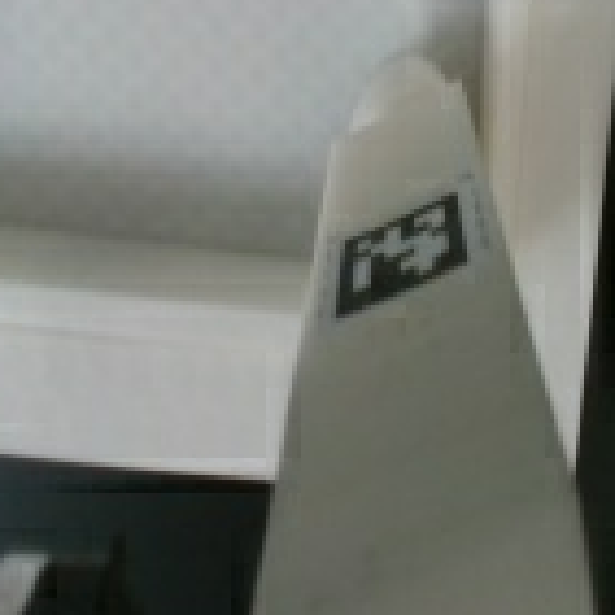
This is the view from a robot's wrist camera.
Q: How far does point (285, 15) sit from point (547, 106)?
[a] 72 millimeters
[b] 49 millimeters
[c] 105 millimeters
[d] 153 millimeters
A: a
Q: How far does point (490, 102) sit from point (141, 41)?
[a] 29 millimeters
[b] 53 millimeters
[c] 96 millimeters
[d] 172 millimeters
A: c
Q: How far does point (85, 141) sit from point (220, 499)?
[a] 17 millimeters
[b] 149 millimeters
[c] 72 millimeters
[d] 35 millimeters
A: c
